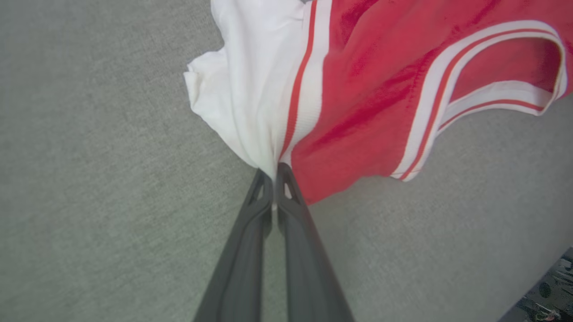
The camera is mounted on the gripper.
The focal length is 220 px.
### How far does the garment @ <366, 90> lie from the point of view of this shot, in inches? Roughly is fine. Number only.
5

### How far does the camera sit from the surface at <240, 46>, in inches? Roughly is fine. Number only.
5

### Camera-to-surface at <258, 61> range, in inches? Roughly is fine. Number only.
6

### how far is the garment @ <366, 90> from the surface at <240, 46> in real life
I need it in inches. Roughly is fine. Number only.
3

